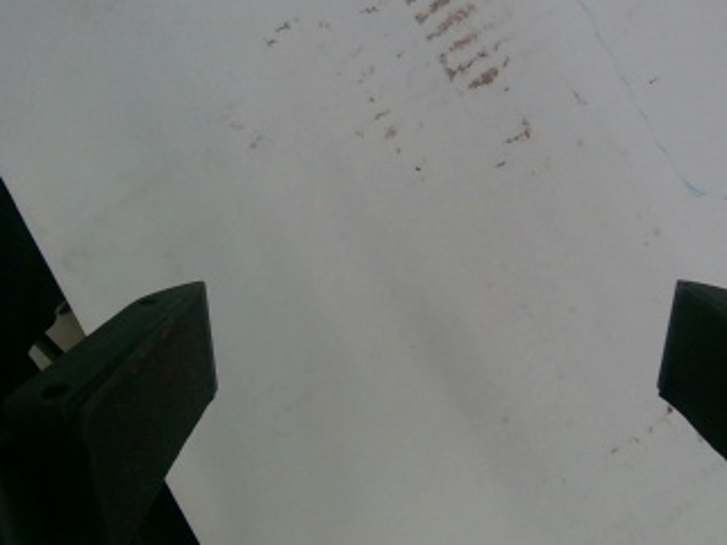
**If I'm looking through this camera, how far away is the surface at (x=585, y=185)?**
23.8 cm.

**If I'm looking through this camera, how far away is the surface at (x=623, y=123)?**
23.7 cm.

**If I'm looking through this camera, how far away is the surface at (x=550, y=423)?**
23.7 cm.

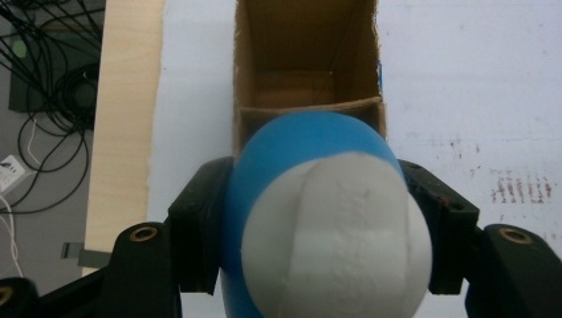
**If I'm looking through this camera, how far away is the surface at (x=57, y=265)?**
99.9 cm.

**If I'm looking through this camera, how far away is the surface at (x=158, y=44)?**
38.5 cm.

**If I'm looking through this camera, how far away is the surface at (x=224, y=100)?**
36.5 cm.

